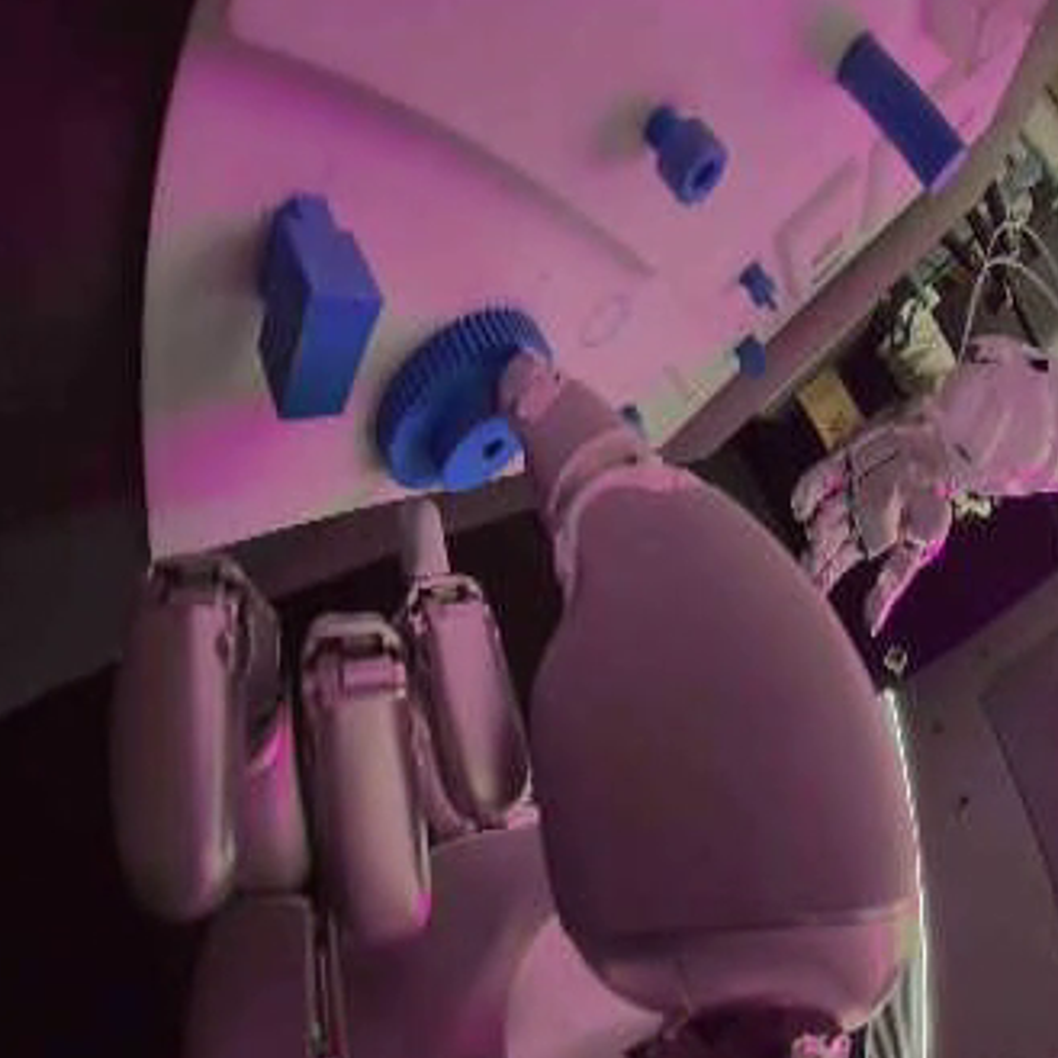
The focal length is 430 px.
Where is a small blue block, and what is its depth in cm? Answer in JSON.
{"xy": [319, 291], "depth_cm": 5.2}
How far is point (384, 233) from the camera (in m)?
0.07
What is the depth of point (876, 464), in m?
0.27
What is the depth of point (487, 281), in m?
0.11
